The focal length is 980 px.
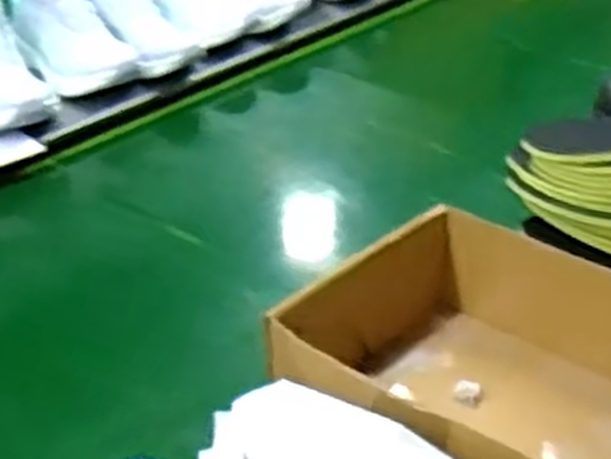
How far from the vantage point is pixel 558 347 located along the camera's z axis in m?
0.752

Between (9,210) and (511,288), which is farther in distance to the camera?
(9,210)

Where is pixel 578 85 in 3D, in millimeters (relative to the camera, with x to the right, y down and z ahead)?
(342, -180, 1248)

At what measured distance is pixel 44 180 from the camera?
1142 millimetres

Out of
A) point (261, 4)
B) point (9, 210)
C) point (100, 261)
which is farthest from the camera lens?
point (261, 4)

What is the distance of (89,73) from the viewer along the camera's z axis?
117.4 cm

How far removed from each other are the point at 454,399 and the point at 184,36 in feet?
2.289

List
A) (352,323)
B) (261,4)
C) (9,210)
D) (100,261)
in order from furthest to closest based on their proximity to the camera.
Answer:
(261,4) > (9,210) > (100,261) > (352,323)

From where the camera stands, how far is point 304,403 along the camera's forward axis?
0.587 metres

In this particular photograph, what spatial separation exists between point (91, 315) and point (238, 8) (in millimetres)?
563

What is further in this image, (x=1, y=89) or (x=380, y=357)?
(x=1, y=89)

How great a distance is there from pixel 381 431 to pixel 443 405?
0.612ft

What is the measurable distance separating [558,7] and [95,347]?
1.267 m

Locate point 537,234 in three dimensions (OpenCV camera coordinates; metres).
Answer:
(0.190, 0.005, 0.809)

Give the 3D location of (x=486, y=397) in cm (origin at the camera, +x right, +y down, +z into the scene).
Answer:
(13.8, 12.8, 74.7)

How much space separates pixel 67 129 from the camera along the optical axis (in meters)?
1.160

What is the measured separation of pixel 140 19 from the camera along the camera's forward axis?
1252mm

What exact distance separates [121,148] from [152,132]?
51 millimetres

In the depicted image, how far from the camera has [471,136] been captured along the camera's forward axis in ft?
3.964

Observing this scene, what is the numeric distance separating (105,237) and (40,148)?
0.141m

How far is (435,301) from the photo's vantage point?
0.826 meters

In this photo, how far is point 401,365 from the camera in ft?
2.537

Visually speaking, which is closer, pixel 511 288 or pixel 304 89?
pixel 511 288
